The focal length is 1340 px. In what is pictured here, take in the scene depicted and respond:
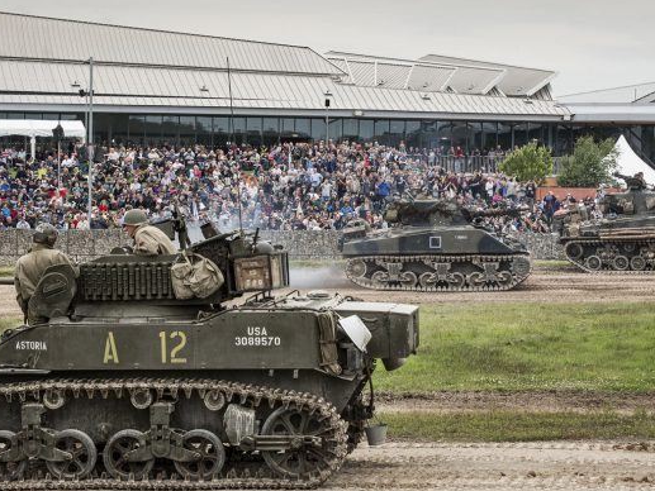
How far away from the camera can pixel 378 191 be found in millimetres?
49774

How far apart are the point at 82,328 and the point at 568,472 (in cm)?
531

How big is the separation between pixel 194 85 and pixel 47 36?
29.2 feet

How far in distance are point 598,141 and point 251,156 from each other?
31552 mm

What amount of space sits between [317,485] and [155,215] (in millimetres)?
32995

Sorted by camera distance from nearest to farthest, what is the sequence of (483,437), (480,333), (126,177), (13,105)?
(483,437) → (480,333) → (126,177) → (13,105)

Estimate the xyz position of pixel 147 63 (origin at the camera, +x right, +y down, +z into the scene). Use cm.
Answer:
(-900, -910, 6700)

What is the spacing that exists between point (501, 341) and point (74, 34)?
48318mm

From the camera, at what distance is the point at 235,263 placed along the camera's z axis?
46.9ft

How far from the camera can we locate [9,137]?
2102 inches

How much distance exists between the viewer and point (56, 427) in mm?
14068

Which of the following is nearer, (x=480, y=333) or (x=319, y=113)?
(x=480, y=333)

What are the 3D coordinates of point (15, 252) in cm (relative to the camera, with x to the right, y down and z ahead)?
(-1009, 23, 4337)

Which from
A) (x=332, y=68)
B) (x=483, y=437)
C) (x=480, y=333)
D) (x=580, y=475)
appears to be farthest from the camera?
(x=332, y=68)

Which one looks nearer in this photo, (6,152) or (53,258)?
(53,258)

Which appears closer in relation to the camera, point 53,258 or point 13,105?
point 53,258

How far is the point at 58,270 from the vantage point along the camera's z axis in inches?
562

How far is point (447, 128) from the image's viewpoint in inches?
2666

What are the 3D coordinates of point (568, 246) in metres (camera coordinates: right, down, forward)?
(7.86, 0.02, 43.64)

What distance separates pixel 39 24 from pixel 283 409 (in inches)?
2290

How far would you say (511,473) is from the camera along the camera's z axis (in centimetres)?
1408

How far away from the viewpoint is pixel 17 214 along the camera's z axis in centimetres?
4544

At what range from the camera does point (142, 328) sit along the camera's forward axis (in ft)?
45.2
